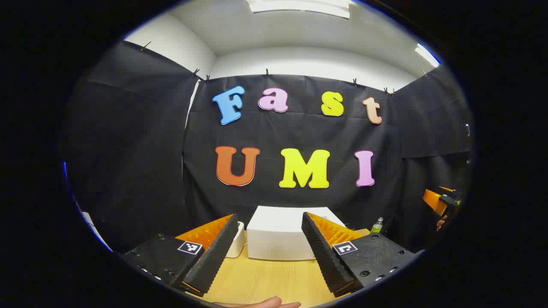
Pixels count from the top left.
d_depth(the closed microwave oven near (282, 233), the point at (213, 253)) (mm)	354
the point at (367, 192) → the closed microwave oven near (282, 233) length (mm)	748
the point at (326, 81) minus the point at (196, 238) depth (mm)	847
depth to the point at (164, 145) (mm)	675
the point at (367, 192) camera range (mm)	783
